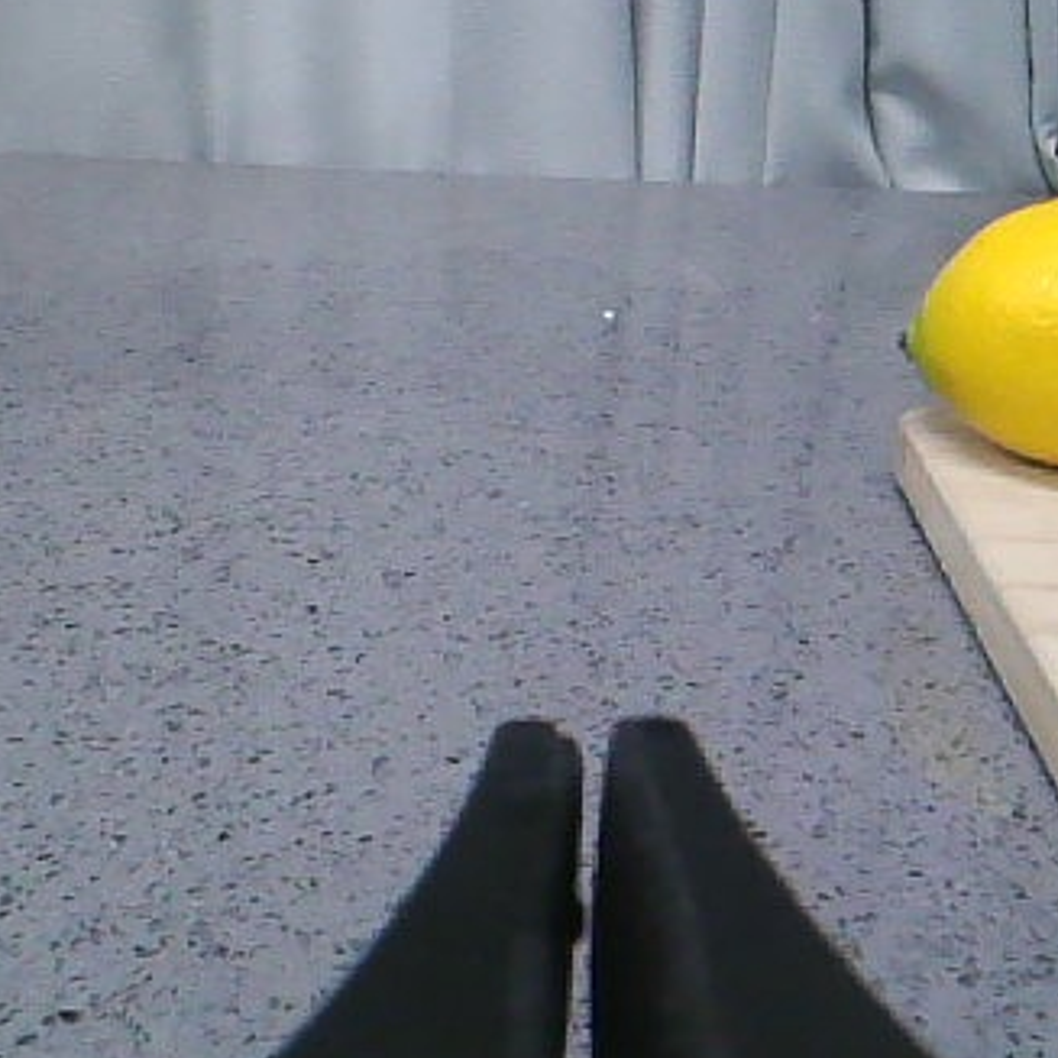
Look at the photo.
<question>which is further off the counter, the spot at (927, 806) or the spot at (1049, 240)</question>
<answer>The spot at (1049, 240)</answer>
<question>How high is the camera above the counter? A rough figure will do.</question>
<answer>17 centimetres</answer>
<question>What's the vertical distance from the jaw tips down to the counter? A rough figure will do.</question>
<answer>10 centimetres</answer>
